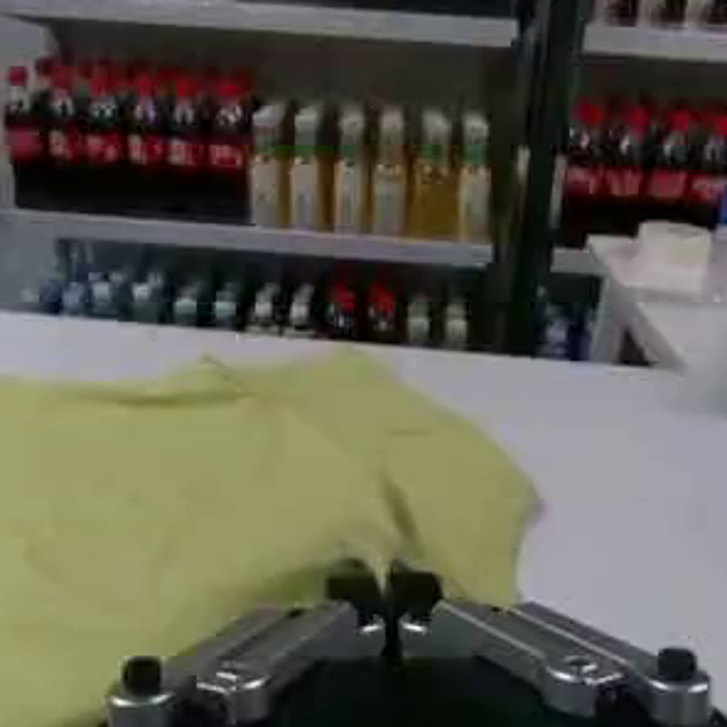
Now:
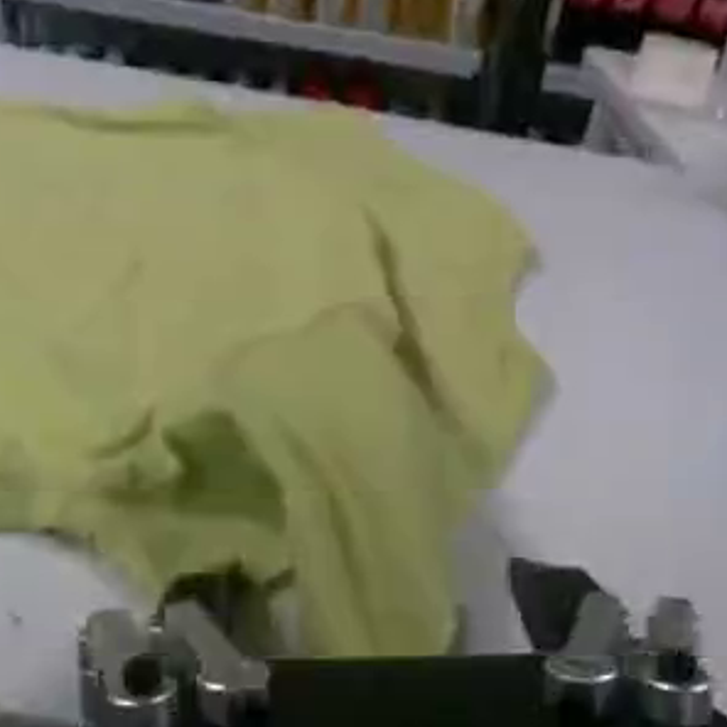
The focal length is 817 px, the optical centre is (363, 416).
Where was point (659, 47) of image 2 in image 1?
[655, 233]
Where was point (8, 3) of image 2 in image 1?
[62, 242]
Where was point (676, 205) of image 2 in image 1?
[676, 415]
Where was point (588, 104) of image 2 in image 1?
[596, 282]
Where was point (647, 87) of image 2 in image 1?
[648, 273]
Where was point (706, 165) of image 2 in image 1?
[706, 364]
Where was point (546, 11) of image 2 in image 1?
[548, 203]
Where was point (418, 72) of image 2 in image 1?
[435, 266]
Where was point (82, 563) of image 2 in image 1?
out of view
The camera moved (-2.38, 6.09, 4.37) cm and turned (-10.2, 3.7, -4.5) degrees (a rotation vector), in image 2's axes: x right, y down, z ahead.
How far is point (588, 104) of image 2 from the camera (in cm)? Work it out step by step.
Same point in image 1: (596, 282)
Lens distortion: small
Without the rotation = (596, 282) rotated by (10.2, -3.7, 4.5) degrees = (565, 148)
Parallax in y = 148 - 104 = 44 px
Pixels from centre = 148 - 416 = -268 px
Depth = (focal length * move down - pixels from centre * move ahead) / parallax = (817 * 6.09 - (-268) * 4.37) / 44 = (4975.53 - (-1171.16)) / 44 = 6146.69 / 44 = 139.7 cm
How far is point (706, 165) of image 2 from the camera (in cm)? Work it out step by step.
Same point in image 1: (706, 364)
Lens distortion: small
Without the rotation = (706, 364) rotated by (10.2, -3.7, 4.5) degrees = (662, 243)
Parallax in y = 243 - 165 = 78 px
Pixels from centre = 243 - 416 = -173 px
Depth = (focal length * move down - pixels from centre * move ahead) / parallax = (817 * 6.09 - (-173) * 4.37) / 78 = (4975.53 - (-756.01)) / 78 = 5731.54 / 78 = 73.5 cm
